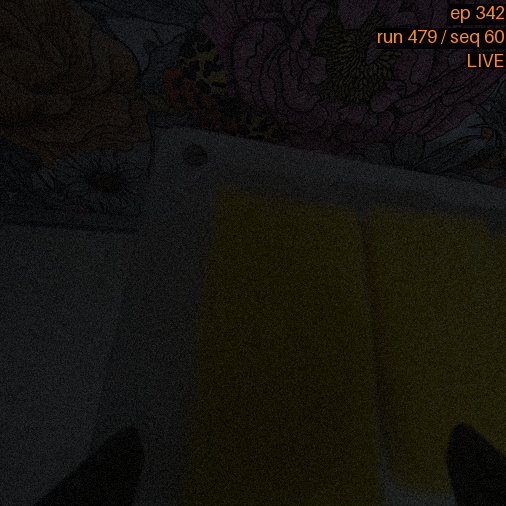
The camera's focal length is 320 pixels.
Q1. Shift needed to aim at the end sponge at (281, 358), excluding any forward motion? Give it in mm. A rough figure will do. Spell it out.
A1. left five millimetres; up six millimetres

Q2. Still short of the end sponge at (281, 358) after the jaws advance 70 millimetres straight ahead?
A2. no

